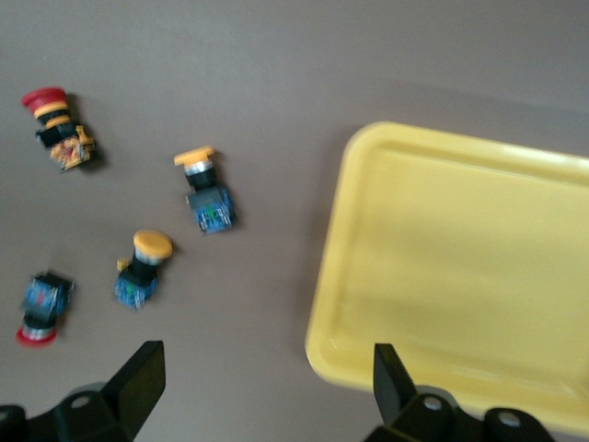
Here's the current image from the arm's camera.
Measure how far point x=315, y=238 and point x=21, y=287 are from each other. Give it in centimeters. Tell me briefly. Best guess: 35.0 cm.
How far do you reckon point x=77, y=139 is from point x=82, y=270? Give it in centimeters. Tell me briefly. Approximately 15.2 cm.
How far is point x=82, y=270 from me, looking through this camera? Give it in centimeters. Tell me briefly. Close to 40.2 cm.
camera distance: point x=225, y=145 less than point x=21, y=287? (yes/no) yes
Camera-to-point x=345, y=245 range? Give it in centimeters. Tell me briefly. Close to 35.8 cm.
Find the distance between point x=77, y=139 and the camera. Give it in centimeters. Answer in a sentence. It's roughly 33.9 cm from the lens.
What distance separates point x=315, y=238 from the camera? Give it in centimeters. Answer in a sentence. It's 36.6 cm away.
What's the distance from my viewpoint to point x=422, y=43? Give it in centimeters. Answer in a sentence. The depth is 31.5 cm.
